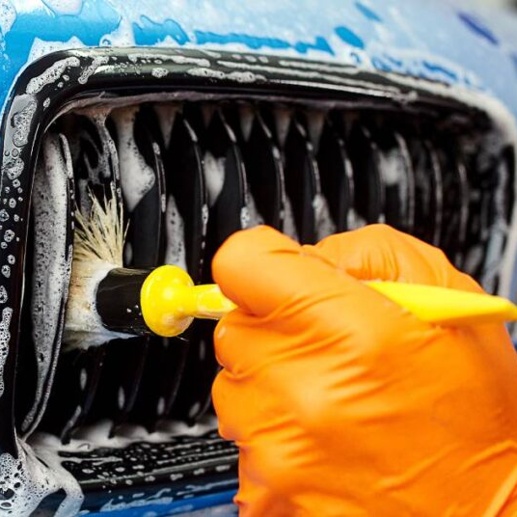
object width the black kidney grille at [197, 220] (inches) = 10.3
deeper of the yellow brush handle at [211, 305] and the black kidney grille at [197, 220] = black kidney grille
